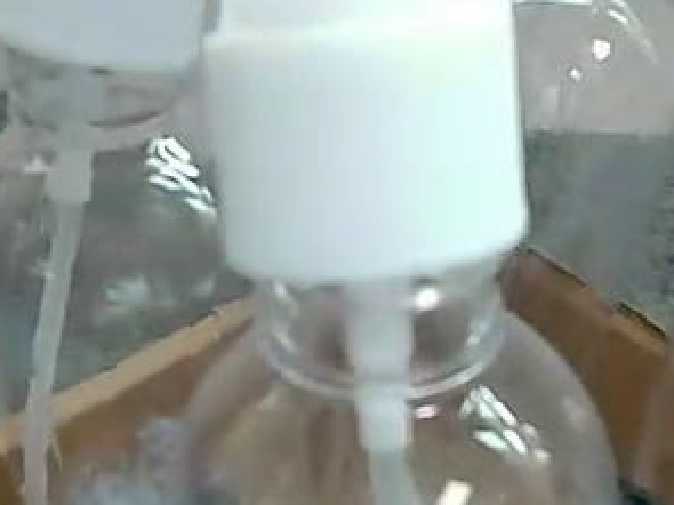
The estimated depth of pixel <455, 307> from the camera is 80 mm.
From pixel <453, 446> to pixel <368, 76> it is 32 mm.
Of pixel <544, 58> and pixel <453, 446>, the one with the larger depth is pixel <544, 58>.
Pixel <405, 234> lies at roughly 71 mm from the camera.
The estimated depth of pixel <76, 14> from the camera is 91 mm.
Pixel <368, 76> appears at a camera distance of 69 mm.
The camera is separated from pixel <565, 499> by 90 mm.
